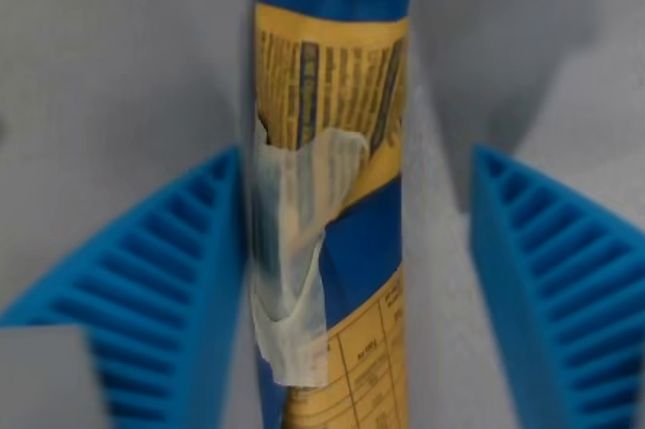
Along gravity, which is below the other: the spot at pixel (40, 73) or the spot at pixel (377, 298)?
The spot at pixel (40, 73)
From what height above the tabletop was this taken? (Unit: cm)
~18.5 cm
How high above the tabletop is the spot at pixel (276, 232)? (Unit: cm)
~3.4 cm
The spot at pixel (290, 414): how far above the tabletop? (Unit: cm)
~3.5 cm
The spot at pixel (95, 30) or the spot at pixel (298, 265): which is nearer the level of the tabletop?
The spot at pixel (95, 30)
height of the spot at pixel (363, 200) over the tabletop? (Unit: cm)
~2.0 cm
